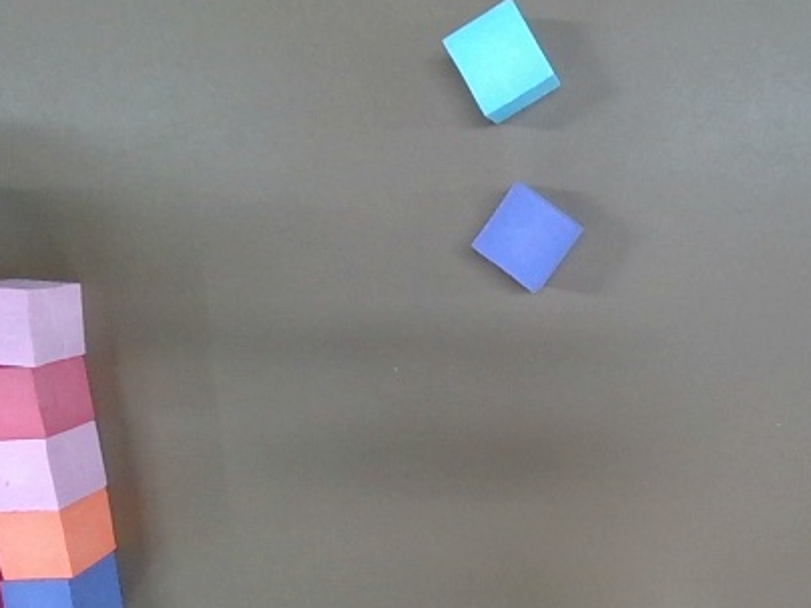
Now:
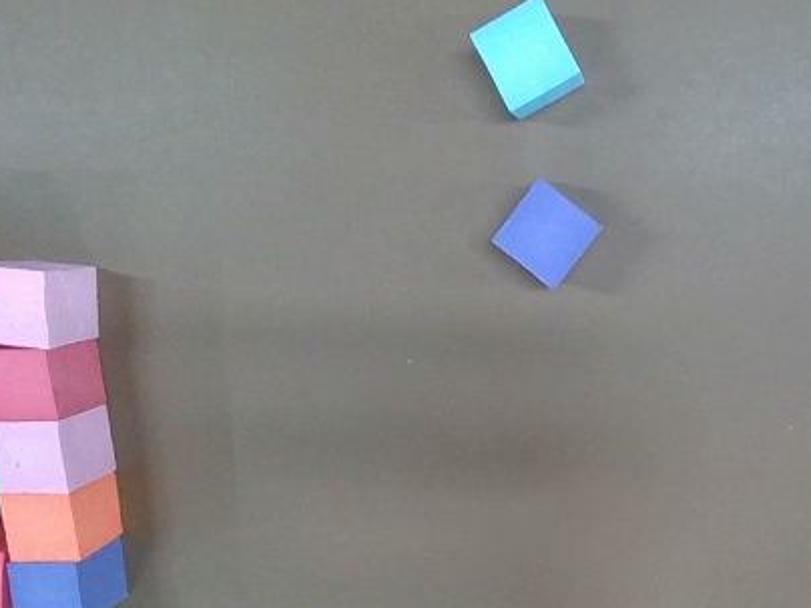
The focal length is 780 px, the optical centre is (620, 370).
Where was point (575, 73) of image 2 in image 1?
[549, 75]
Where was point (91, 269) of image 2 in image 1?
[75, 286]
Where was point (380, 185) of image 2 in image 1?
[360, 194]
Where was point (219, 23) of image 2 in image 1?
[195, 36]
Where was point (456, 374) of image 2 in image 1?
[442, 380]
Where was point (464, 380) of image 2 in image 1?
[450, 386]
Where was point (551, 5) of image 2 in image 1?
[523, 8]
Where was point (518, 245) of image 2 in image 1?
[498, 249]
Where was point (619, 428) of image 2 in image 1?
[607, 429]
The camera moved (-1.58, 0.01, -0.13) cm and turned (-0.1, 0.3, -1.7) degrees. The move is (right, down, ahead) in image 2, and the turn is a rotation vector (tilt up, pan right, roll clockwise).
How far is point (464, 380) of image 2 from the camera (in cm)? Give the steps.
Same point in image 1: (450, 386)
Lens distortion: small
Without the rotation = (450, 386) rotated by (0.1, -0.3, 1.7) degrees = (445, 380)
Shift in x = 445 - 464 = -19 px
Pixels from centre = 445 - 620 = -175 px
Depth = (focal length * move right - pixels from centre * move ahead) / shift = (780 * (-1.58) - (-175) * (-0.13)) / (-19) = (-1232.4 - 22.75) / (-19) = -1255.15 / (-19) = 66.1 cm
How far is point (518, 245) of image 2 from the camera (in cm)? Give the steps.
Same point in image 1: (498, 249)
Lens distortion: small
Without the rotation = (498, 249) rotated by (0.1, -0.3, 1.7) degrees = (497, 244)
Shift in x = 497 - 518 = -21 px
Pixels from centre = 497 - 620 = -123 px
Depth = (focal length * move right - pixels from centre * move ahead) / shift = (780 * (-1.58) - (-123) * (-0.13)) / (-21) = (-1232.4 - 15.99) / (-21) = -1248.39 / (-21) = 59.4 cm
